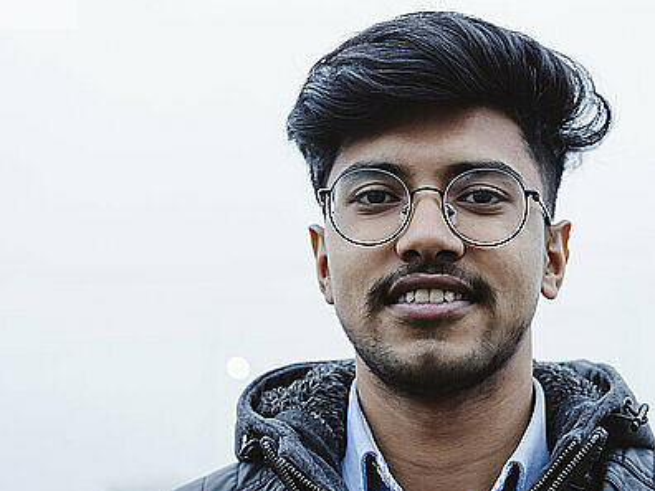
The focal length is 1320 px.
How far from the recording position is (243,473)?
7.77 feet

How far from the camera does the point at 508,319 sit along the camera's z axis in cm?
219

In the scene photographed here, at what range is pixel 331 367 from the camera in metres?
2.54

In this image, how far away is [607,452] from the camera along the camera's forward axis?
2.28 meters

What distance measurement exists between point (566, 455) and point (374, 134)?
639mm

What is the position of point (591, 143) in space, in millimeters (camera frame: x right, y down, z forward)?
(511, -199, 2565)

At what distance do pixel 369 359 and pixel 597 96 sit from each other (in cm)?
72

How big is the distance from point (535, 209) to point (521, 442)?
1.33 ft

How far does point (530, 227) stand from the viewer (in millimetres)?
2260

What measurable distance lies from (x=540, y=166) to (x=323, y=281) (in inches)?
17.6

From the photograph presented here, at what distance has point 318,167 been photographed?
2454mm

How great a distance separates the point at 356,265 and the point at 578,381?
0.52m

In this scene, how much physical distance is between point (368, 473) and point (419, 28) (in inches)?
31.1

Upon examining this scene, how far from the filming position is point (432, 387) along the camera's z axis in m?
2.20

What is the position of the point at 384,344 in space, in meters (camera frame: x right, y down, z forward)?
(0.09, 0.16, 2.19)

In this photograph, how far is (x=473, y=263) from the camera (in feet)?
7.14

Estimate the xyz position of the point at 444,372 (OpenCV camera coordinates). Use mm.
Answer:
(191, 208, 2168)

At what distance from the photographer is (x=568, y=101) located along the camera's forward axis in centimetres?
244
